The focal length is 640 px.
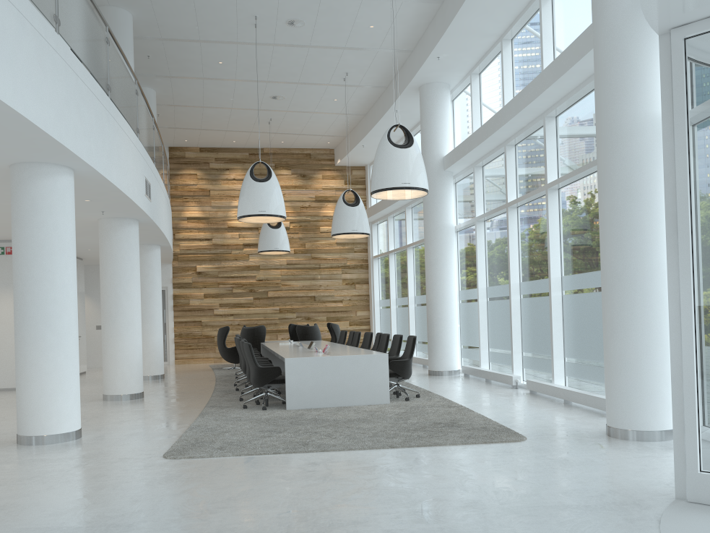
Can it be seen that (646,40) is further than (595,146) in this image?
No

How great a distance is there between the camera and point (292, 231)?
20.5 meters

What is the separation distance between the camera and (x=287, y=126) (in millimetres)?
18335

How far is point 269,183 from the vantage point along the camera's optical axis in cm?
1141

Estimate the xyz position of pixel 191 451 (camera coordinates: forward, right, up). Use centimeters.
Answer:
(622, -162, -182)

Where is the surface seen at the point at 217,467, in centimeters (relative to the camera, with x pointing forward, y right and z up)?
(556, -121, -177)

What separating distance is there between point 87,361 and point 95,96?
43.9 ft

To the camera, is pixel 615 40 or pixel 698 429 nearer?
pixel 698 429

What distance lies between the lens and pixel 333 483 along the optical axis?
489 cm

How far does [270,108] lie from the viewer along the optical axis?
16809mm

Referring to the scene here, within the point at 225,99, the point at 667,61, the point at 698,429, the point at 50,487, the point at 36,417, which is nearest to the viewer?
the point at 698,429

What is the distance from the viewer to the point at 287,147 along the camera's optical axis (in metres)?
20.6

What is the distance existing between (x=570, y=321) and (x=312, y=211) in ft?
40.7

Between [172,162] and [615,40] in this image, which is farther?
[172,162]

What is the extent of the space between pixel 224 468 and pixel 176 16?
9.00 meters

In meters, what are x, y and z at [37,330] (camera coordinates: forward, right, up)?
(7.01, -3.48, -0.71)

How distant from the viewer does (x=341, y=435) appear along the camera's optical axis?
6.83m

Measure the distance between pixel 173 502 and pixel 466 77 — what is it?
11.1 metres

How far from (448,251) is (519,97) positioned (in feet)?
14.1

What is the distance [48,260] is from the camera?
280 inches

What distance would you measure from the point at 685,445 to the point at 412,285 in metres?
13.3

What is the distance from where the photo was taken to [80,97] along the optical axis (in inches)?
282

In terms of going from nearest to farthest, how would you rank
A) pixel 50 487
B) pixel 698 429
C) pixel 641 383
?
pixel 698 429, pixel 50 487, pixel 641 383
